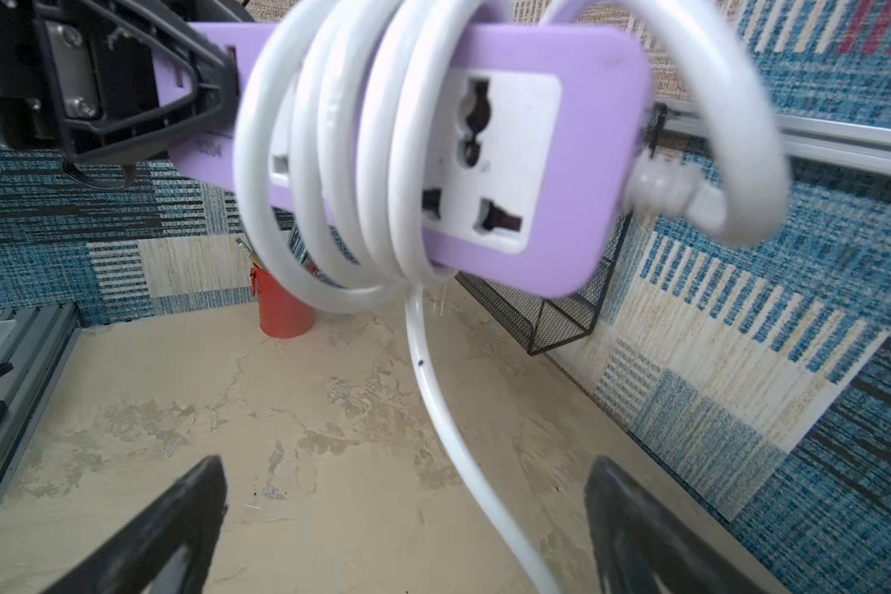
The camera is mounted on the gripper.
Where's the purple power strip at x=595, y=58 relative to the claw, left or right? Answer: Right, no doubt.
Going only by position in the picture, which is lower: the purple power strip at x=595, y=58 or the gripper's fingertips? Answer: The gripper's fingertips are lower in the picture.
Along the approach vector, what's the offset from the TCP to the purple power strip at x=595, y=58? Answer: I'd say 0.013 meters.
